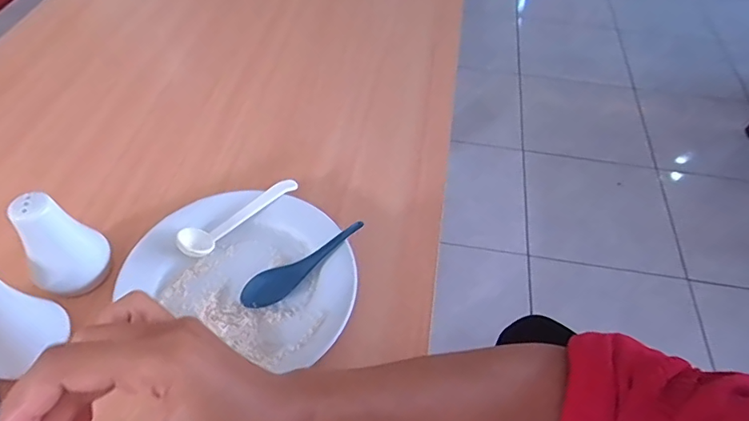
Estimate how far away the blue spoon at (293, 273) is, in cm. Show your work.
Edges: (241, 291), (363, 226)
Real span parallel to the image plane ≈ 10.0 cm
Span in pixels = √((363 − 241)² + (291 − 226)²) = 138 px
Focal length ≈ 510 px
Depth = focal length × real span / span in pixels = 510 × 10.0 / 138 = 37.0 cm
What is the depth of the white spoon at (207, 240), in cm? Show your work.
Edges: (176, 246), (298, 186)
Real span parallel to the image plane ≈ 10.5 cm
Span in pixels = √((298 − 176)² + (246 − 186)²) = 136 px
Depth = focal length × real span / span in pixels = 510 × 10.5 / 136 = 39.4 cm
